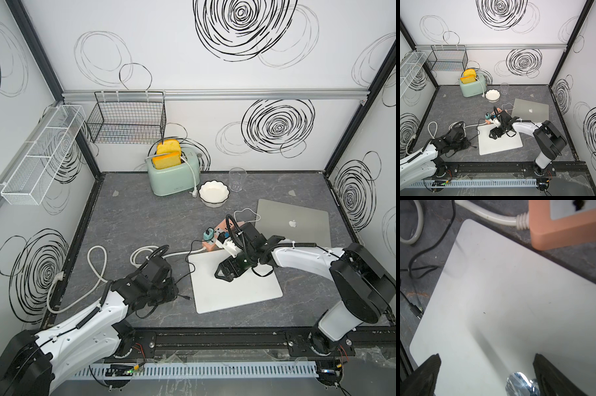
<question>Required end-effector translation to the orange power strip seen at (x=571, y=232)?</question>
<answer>60 millimeters right, then 92 millimeters up, then 28 millimeters forward</answer>
